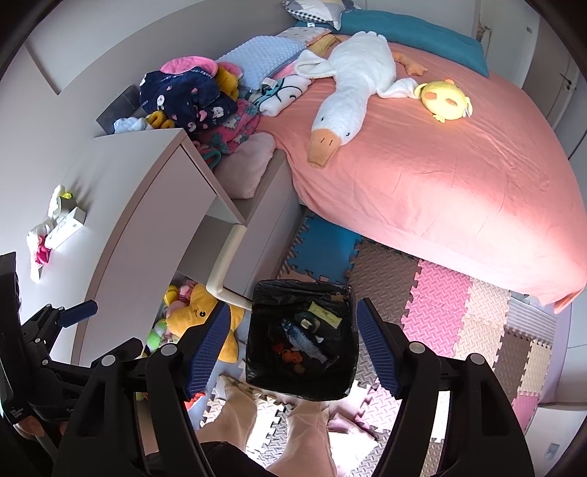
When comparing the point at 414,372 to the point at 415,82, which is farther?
the point at 415,82

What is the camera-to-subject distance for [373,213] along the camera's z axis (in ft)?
2.441

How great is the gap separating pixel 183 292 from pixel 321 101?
97.2cm

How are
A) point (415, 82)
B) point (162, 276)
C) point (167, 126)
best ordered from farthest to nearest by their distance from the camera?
point (415, 82)
point (167, 126)
point (162, 276)

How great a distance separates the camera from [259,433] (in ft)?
2.280

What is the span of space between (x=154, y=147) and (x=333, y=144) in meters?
0.448

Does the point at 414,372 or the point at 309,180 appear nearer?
the point at 414,372

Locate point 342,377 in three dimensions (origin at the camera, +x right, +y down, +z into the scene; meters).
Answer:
(0.171, 0.452, 0.673)

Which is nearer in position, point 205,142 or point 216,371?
point 205,142

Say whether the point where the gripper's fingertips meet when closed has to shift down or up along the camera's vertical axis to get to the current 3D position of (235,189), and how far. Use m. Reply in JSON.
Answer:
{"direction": "up", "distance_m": 0.194}

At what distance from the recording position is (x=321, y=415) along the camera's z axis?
0.665m

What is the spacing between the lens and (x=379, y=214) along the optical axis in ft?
2.404

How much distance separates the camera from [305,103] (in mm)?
675

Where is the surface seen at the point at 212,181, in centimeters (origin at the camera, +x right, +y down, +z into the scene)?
(-16.1, -13.0, 41.8)

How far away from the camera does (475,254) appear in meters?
0.633

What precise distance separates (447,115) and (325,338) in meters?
0.959

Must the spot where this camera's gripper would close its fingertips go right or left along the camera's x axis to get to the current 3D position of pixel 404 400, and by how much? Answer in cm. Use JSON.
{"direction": "right", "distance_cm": 3.4}

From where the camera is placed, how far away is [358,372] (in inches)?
29.69

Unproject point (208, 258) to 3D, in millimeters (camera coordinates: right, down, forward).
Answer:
(-224, 31, 567)

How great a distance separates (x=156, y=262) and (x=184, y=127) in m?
0.373

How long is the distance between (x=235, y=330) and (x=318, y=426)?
1.736 feet

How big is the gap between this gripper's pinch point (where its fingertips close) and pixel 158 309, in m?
0.368

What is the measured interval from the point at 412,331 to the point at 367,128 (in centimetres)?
77.5

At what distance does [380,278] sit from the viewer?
2.908 ft

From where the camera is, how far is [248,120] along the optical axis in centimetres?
61.5

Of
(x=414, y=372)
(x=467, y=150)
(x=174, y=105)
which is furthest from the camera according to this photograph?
(x=467, y=150)

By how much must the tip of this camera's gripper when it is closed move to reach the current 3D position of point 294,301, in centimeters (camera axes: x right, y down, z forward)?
(0.4, 16.3, 68.0)
